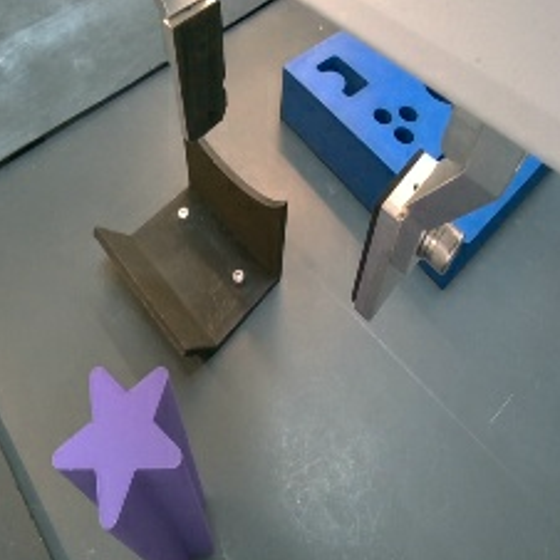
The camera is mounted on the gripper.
what depth is point (400, 372) at
Answer: Roughly 31.2 cm.
Point (358, 479) is how far from the camera?
Answer: Roughly 27.4 cm.
Now find how far point (13, 553) is from point (261, 385).
Answer: Roughly 17.3 cm.
Estimate the camera's range to point (444, 464).
Answer: Roughly 28.3 cm.
If you measured from the camera, would point (13, 553) or point (340, 164) be closer?
Answer: Point (13, 553).
Can you tell how far point (261, 385) is from the camera?
Answer: Roughly 29.9 cm.
how far away is point (162, 491) from the camera in this shot
Answer: Roughly 14.2 cm.
